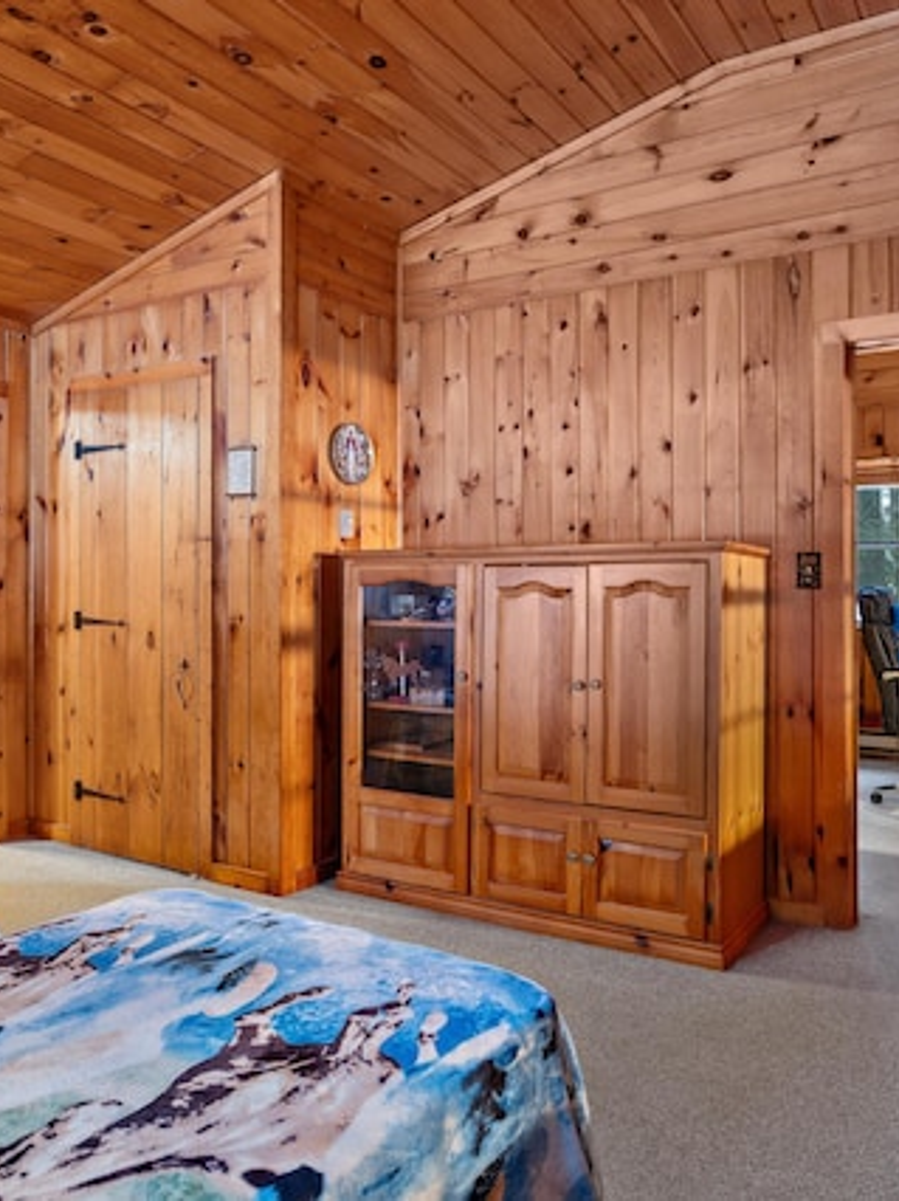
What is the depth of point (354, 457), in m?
3.87
